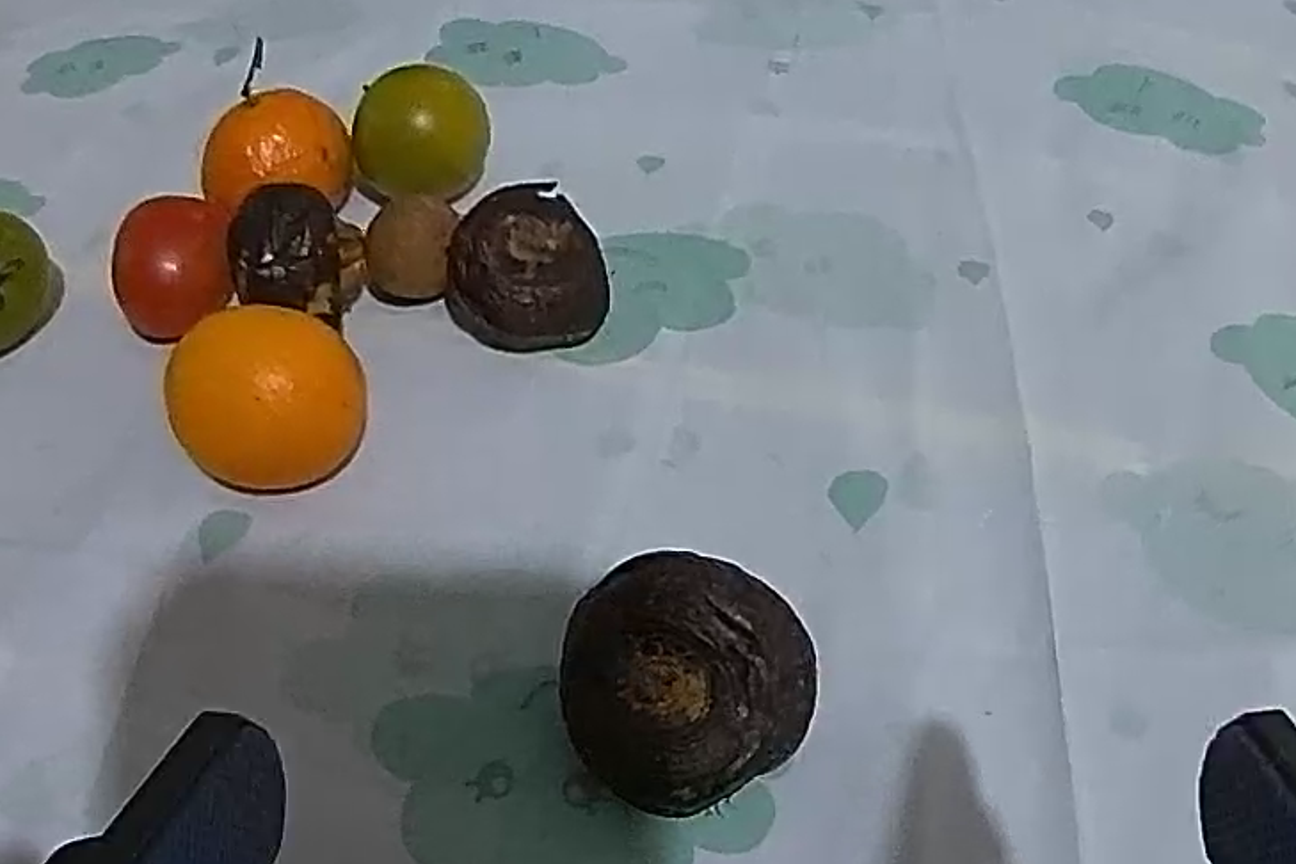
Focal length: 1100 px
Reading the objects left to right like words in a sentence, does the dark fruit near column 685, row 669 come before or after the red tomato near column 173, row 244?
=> after
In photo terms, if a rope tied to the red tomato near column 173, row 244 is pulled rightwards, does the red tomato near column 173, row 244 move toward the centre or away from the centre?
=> toward the centre
